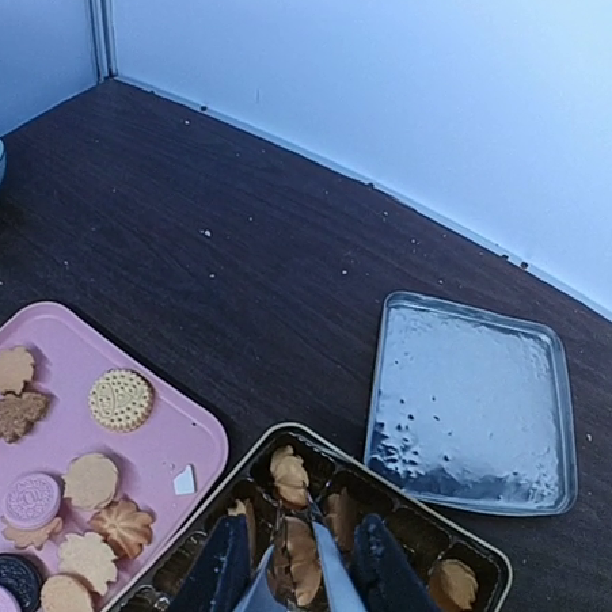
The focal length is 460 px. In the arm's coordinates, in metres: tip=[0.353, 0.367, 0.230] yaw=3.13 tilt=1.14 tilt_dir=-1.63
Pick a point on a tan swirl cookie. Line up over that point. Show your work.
Tan swirl cookie: at (88, 558)
Where the gripper would land: (266, 586)
Offset right in the picture ≈ -0.112 m
Offset up in the picture ≈ 0.005 m
Picture right, in the arm's axes = (cos(yaw), sin(yaw)) = (cos(3.13), sin(3.13)) = (-1.000, 0.012)
Picture up, in the arm's axes = (-sin(yaw), cos(yaw)) = (-0.012, -1.000)
Move = offset right * picture right + offset up * picture up = -0.112 * (-1.000, 0.012) + 0.005 * (-0.012, -1.000) = (0.112, -0.006) m
Goal = tip + move = (0.353, 0.367) + (0.112, -0.006) = (0.465, 0.361) m
Length of the move = sqrt(0.112^2 + (-0.006)^2) = 0.112 m
Lined up before moving (within 0.02 m)? 0.112 >= 0.02, so no
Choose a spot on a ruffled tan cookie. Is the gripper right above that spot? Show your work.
Ruffled tan cookie: at (124, 527)
Where the gripper would land: (266, 586)
Offset right in the picture ≈ -0.092 m
Offset up in the picture ≈ 0.030 m
Picture right, in the arm's axes = (cos(yaw), sin(yaw)) = (cos(3.13), sin(3.13)) = (-1.000, 0.012)
Picture up, in the arm's axes = (-sin(yaw), cos(yaw)) = (-0.012, -1.000)
Move = offset right * picture right + offset up * picture up = -0.092 * (-1.000, 0.012) + 0.030 * (-0.012, -1.000) = (0.092, -0.031) m
Goal = tip + move = (0.353, 0.367) + (0.092, -0.031) = (0.445, 0.336) m
Length of the move = sqrt(0.092^2 + (-0.031)^2) = 0.097 m
Lined up (within 0.02 m)? 0.097 >= 0.02, so no
